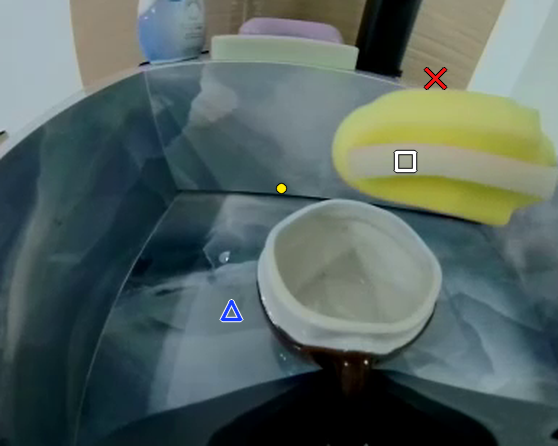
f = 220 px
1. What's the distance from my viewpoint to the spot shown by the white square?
~6 centimetres
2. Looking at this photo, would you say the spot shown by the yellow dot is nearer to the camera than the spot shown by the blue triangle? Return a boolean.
False
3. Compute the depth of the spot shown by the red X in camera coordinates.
~24 centimetres
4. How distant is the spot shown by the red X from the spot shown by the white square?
~30 centimetres
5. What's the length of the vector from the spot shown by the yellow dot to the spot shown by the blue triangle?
~14 centimetres
